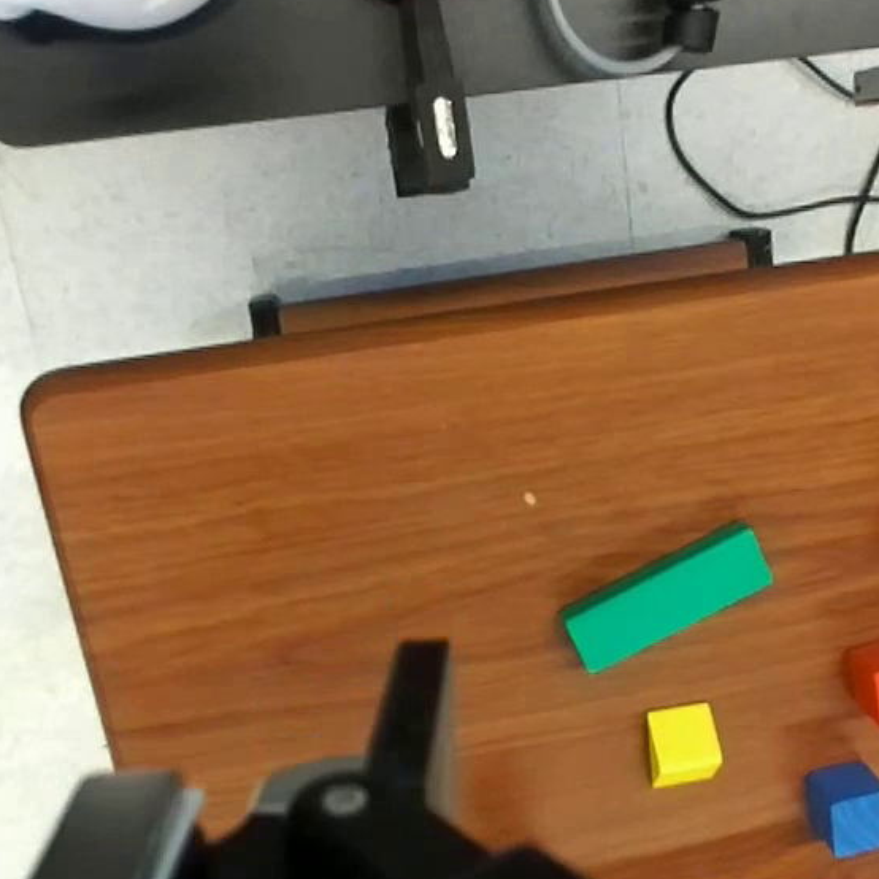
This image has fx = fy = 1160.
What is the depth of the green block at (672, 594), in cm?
51.6
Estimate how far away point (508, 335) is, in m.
0.478
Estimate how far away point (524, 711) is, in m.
0.534
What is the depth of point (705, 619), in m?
0.538
